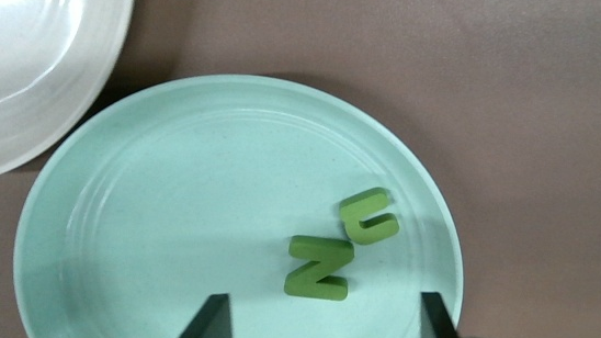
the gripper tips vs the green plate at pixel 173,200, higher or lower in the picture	lower
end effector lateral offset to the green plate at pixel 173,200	3 inches to the left
